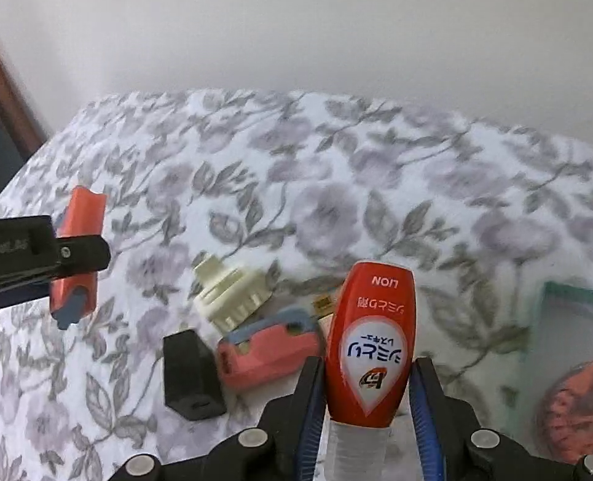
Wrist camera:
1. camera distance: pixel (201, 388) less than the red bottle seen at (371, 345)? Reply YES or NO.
NO
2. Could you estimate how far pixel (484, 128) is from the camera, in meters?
0.345 meters
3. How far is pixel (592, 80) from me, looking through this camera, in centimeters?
26.5 centimeters
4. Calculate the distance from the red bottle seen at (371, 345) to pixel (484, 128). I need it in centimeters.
33.1 centimeters
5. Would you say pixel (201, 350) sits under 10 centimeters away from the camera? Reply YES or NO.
NO
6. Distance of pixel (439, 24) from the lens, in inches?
12.9 inches
